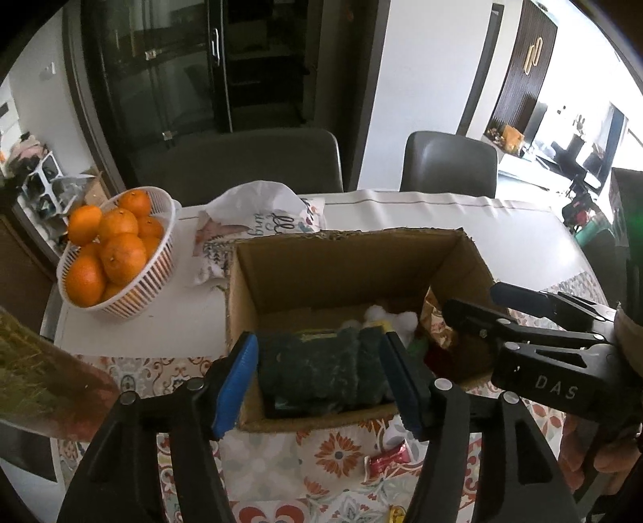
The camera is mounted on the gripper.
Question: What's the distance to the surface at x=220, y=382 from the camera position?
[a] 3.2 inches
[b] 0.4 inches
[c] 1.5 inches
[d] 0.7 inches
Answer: [a] 3.2 inches

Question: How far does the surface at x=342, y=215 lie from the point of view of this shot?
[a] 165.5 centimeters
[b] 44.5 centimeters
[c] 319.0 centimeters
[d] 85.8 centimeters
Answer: [b] 44.5 centimeters

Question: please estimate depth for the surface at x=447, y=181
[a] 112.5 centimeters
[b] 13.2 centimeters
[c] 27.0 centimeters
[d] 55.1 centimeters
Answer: [d] 55.1 centimeters

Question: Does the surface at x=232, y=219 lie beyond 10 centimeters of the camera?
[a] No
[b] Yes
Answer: [b] Yes

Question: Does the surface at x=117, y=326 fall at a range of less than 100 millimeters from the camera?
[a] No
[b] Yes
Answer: [a] No

